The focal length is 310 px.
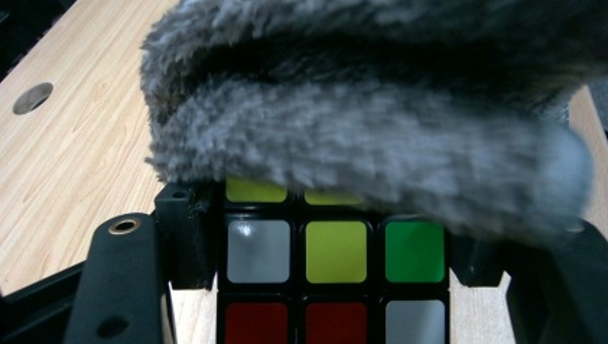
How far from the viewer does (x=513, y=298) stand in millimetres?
71

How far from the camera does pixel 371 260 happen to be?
8.1 cm

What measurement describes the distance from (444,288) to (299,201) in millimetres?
44

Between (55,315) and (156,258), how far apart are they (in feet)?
0.078

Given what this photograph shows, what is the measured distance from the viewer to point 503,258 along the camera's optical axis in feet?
0.247

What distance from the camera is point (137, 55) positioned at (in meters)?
0.351

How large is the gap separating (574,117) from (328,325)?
20.4 cm

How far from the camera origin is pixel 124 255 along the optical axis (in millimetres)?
63

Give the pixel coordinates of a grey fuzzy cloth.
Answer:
(374,120)

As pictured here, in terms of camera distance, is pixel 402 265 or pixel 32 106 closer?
pixel 402 265

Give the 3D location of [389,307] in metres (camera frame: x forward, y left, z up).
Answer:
(0.081, -0.022, -0.035)

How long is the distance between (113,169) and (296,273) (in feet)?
0.792

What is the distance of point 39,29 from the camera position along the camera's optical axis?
1740mm

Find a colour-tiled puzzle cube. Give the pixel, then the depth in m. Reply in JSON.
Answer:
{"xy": [334, 268], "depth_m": 0.082}

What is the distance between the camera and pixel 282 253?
0.270ft

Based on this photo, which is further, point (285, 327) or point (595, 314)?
point (285, 327)

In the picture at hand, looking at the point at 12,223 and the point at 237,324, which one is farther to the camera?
the point at 12,223

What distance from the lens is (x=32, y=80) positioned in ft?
1.247

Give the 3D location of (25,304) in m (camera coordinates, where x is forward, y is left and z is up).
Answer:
(0.062, 0.056, -0.026)
